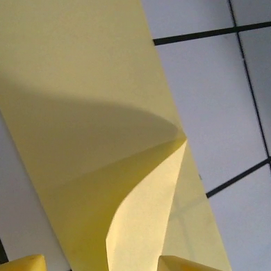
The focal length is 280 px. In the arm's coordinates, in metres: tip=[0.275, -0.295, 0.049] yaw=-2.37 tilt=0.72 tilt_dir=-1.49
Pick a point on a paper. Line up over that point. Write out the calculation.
Paper: at (70, 104)
Spot straight below the gripper: (58, 247)
Error right in the image ≈ 0.005 m
Error up in the image ≈ 0.068 m
Image right, in the arm's axes = (cos(yaw), sin(yaw)) = (cos(-2.37), sin(-2.37)) = (-0.717, -0.697)
Image up, in the arm's axes = (-sin(yaw), cos(yaw)) = (0.697, -0.717)
Move = error right × image right + error up × image up = 0.005 × (-0.717, -0.697) + 0.068 × (0.697, -0.717) = (0.044, -0.052) m
New position = tip + move = (0.275, -0.295) + (0.044, -0.052) = (0.319, -0.347) m
Distance to move = √(0.044² + (-0.052)²) = 0.068 m
Already lined up (within 0.02 m)? 0.068 ≥ 0.02, so no
